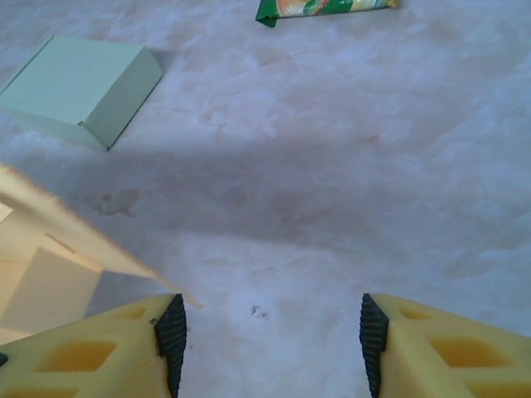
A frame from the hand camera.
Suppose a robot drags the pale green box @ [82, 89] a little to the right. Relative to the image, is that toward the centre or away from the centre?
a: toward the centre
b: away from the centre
a
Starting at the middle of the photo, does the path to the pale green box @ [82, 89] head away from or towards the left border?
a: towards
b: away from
a
